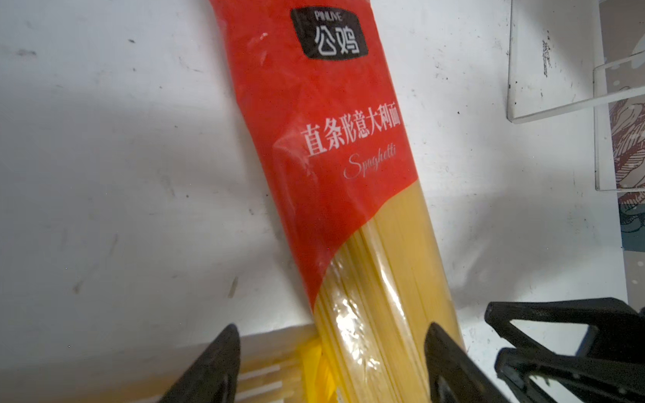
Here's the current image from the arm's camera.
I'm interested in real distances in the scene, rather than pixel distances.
Input: How much distance lies between the spot at (414,50) and the spot at (254,232), point to point?
Output: roughly 16.5 cm
Input: which is deeper the spot at (171,154) or the spot at (473,132)
Output: the spot at (473,132)
Input: how far behind the spot at (254,232), depth-wise, is the spot at (414,50)?
Output: roughly 6.0 cm
Input: Quick one: the spot at (533,239) or the spot at (193,163), which is farther out from the camera?
Output: the spot at (533,239)
Input: What's the camera's distance to the spot at (543,375)?
Output: roughly 13.4 cm
Input: Find the distance between the spot at (533,239) and the spot at (193,163).
Output: roughly 32.7 cm
